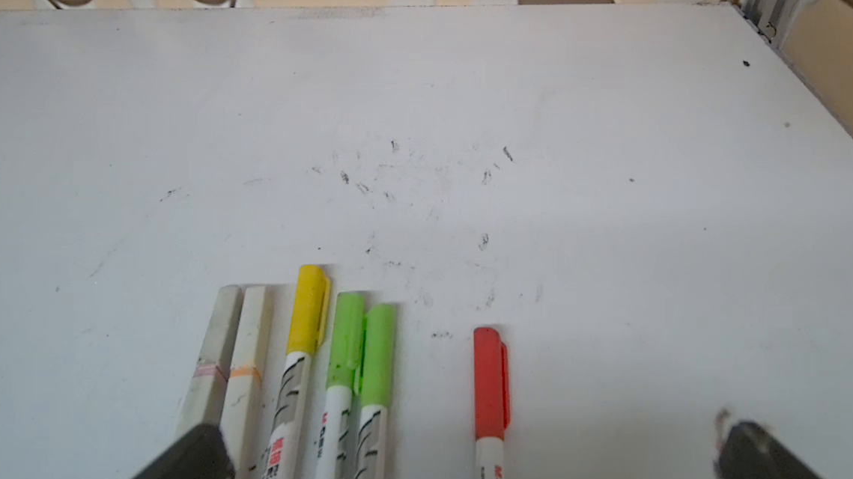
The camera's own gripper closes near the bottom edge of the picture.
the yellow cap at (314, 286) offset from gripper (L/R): Left: 7.0 cm
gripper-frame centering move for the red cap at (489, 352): Right: 0.8 cm, down: 6.8 cm
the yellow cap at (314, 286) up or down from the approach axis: Down
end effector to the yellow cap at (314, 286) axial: 12.0 cm
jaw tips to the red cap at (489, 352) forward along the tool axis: 8.9 cm
